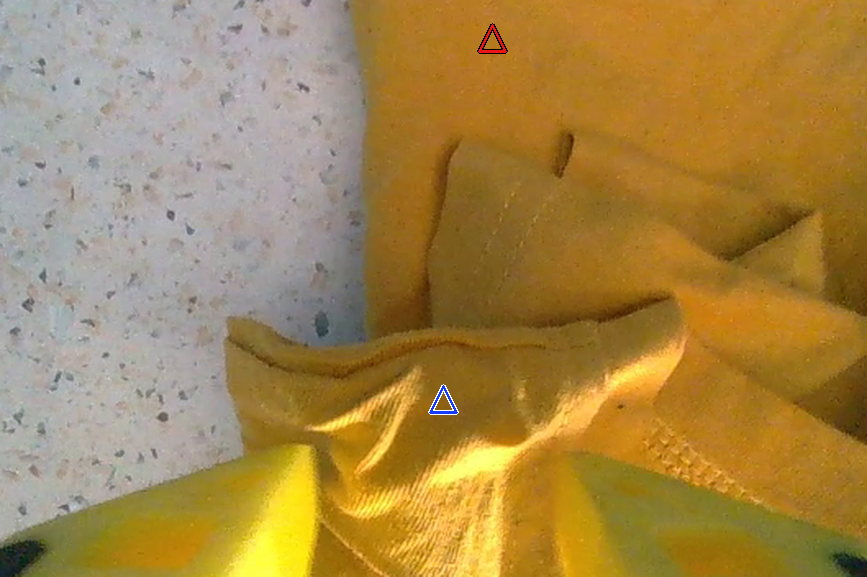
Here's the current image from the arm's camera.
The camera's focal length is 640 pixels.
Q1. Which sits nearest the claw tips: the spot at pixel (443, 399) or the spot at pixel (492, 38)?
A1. I'd say the spot at pixel (443, 399).

